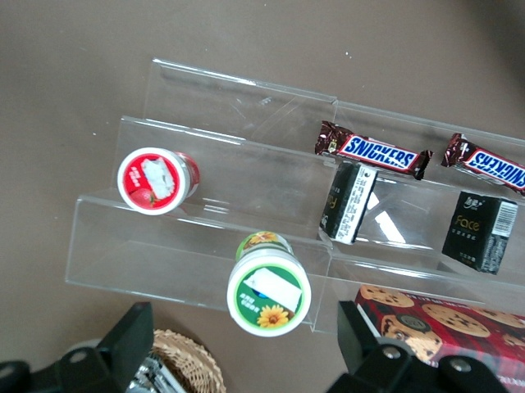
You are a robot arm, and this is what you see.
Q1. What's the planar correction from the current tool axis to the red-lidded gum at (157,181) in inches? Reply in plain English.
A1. Adjust 3.1 inches left and 2.1 inches up.

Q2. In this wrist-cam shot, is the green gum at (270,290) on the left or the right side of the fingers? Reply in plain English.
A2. Hmm, right.

